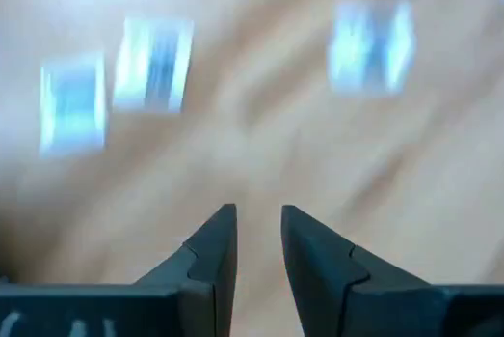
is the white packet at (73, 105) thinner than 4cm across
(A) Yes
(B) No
B
